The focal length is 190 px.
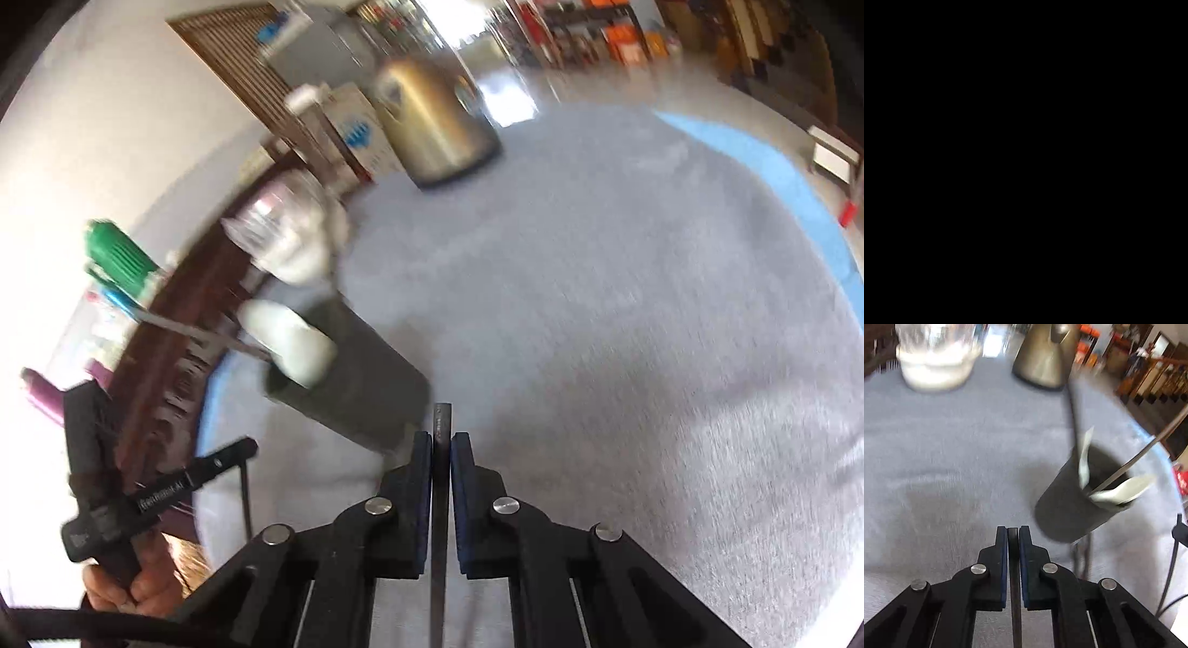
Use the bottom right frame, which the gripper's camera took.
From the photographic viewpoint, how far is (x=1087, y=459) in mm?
201

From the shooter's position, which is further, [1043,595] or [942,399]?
[942,399]

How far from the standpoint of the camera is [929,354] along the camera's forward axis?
241 mm

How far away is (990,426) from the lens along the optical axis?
0.999ft

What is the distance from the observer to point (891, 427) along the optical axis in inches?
9.23

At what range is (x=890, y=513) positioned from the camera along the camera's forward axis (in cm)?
17.2

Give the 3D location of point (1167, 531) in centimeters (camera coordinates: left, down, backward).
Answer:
(-30.3, 9.5, -31.6)

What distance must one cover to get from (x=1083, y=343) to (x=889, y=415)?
13.689 feet

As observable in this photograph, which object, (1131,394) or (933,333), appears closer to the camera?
(933,333)

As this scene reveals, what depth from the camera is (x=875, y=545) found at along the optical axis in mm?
147

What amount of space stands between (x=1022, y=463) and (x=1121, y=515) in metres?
0.18

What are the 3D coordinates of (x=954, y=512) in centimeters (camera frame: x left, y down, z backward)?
(7.9, 3.0, -20.3)

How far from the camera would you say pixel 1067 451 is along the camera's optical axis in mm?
332

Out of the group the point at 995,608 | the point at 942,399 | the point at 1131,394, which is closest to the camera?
the point at 995,608

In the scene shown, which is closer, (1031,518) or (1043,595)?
(1043,595)

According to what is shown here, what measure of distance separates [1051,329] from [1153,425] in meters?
2.51

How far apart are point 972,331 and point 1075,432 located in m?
0.29

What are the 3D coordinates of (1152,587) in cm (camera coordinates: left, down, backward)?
(-21.1, 16.5, -23.0)

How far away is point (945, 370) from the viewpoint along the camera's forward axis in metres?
0.28

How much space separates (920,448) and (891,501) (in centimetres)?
9.0

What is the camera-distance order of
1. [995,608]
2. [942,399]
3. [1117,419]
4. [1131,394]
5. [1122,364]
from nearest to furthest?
[995,608], [942,399], [1117,419], [1131,394], [1122,364]

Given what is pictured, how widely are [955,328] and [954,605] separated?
37.5cm

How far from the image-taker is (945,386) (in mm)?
316
